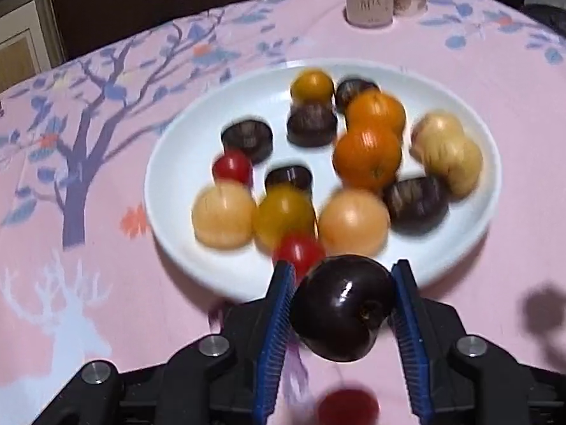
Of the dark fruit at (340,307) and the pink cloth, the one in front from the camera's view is the dark fruit.
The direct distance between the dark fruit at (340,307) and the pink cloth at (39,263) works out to 28 cm.
